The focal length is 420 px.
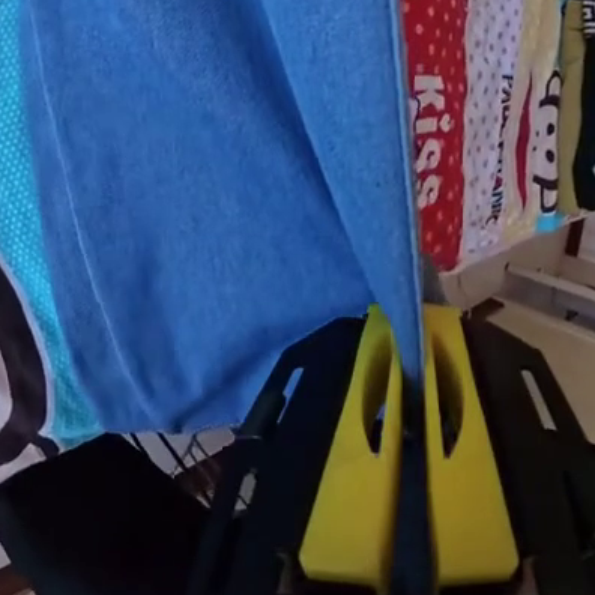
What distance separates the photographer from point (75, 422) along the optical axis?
0.644ft

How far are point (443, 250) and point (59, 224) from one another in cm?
28.8

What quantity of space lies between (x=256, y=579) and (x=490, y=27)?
0.435m

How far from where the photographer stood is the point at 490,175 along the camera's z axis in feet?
1.260

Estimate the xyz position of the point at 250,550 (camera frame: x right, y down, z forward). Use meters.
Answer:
(-0.010, 0.042, 0.065)

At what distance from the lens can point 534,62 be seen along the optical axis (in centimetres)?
38.0

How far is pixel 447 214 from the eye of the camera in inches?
13.10

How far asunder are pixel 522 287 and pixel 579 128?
1.374m

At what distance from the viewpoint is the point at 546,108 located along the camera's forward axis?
1.413 ft

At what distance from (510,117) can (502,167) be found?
0.054m

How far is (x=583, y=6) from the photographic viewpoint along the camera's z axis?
1.189ft

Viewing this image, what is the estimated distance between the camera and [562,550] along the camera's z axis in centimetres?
5.2

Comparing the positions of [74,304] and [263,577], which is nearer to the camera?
[263,577]

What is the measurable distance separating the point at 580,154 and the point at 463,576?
0.571m

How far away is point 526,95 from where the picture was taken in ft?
1.280

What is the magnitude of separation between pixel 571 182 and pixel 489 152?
0.210 metres

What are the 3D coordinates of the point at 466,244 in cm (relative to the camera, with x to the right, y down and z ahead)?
(15.8, -5.2, 37.7)

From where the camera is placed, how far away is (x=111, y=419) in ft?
0.660

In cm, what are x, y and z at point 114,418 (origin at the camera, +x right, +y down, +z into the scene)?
(-9.3, 5.7, 20.2)
